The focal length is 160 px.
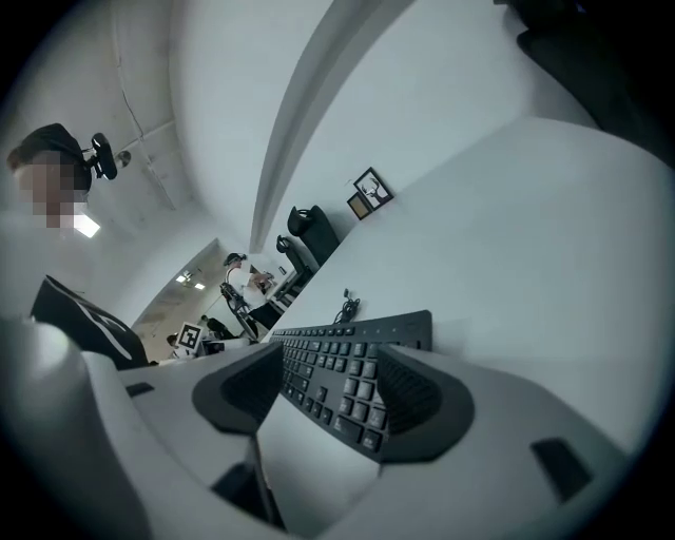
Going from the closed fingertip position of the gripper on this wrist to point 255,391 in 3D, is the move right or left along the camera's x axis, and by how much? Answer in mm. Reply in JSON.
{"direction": "left", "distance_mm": 30}

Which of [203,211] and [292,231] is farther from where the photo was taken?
[203,211]

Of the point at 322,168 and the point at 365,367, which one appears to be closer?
the point at 365,367

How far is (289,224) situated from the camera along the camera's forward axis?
3.939 feet

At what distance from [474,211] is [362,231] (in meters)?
0.53

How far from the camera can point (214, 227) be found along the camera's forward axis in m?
2.40

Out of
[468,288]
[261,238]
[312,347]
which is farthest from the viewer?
[261,238]

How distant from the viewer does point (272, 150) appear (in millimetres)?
818

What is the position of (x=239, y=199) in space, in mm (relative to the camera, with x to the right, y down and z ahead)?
(-923, -676, 1363)

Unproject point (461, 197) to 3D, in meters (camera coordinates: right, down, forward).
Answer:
(0.249, -0.139, 0.249)

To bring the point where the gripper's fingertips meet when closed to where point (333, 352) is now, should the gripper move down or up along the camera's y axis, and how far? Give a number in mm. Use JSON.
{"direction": "down", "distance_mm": 50}

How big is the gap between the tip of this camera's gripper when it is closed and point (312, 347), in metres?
0.14

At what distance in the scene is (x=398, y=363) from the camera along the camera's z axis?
6.8 cm

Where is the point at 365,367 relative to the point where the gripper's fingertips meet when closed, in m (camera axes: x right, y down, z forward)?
(0.036, 0.040, 0.028)

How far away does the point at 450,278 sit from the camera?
0.16m

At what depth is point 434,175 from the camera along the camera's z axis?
48.9cm

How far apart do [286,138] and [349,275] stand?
3.156 ft

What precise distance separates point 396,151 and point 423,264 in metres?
0.66

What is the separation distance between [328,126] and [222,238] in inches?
104.15

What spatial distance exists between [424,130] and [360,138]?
0.30 m

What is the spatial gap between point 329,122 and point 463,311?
940 mm

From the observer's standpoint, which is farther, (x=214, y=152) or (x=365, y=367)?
(x=214, y=152)

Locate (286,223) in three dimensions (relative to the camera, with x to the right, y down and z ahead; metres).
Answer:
(-0.475, -0.454, 1.518)

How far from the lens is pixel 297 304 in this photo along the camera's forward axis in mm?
604

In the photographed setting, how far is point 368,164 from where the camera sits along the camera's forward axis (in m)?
0.71

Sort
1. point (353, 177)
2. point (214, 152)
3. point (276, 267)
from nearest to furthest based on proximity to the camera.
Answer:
point (353, 177), point (214, 152), point (276, 267)

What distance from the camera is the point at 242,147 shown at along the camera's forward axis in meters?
0.85
